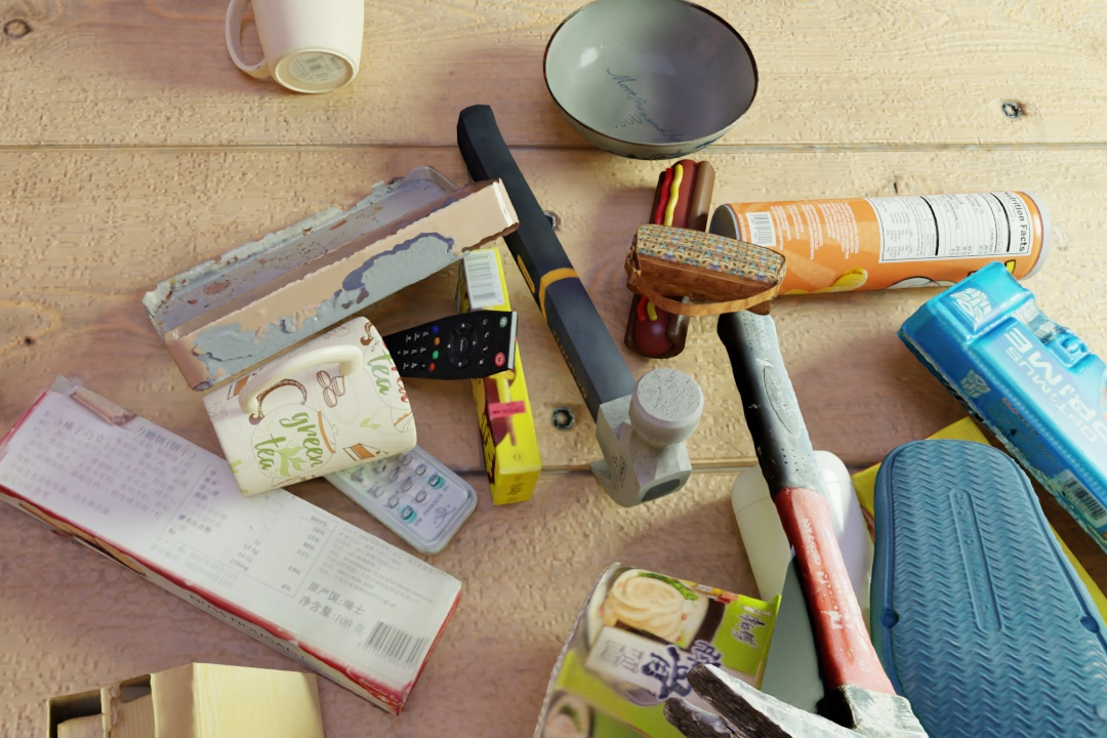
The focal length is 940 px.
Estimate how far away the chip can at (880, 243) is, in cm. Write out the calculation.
Opposite edges: (712, 233), (1049, 220)
Actual size parallel to the image plane ≈ 22.7 cm
Size in pixels = √((1049 - 712)² + (233 - 220)²) = 337 px
Distance from the camera = focal length × actual size / size in pixels = 940 × 22.7 / 337 = 63.3 cm
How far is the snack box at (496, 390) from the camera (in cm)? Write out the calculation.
Opposite edges: (476, 249), (519, 502)
Actual size parallel to the image plane ≈ 15.7 cm
Size in pixels = √((519 - 476)² + (502 - 249)²) = 257 px
Distance from the camera = focal length × actual size / size in pixels = 940 × 15.7 / 257 = 57.4 cm
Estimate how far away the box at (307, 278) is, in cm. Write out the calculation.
Opposite edges: (166, 345), (503, 188)
Actual size parallel to the image plane ≈ 23.1 cm
Size in pixels = √((503 - 166)² + (345 - 188)²) = 372 px
Distance from the camera = focal length × actual size / size in pixels = 940 × 23.1 / 372 = 58.4 cm
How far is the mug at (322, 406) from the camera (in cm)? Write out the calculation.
Opposite edges: (224, 456), (399, 375)
Actual size parallel to the image plane ≈ 10.3 cm
Size in pixels = √((399 - 224)² + (456 - 375)²) = 193 px
Distance from the camera = focal length × actual size / size in pixels = 940 × 10.3 / 193 = 50.2 cm
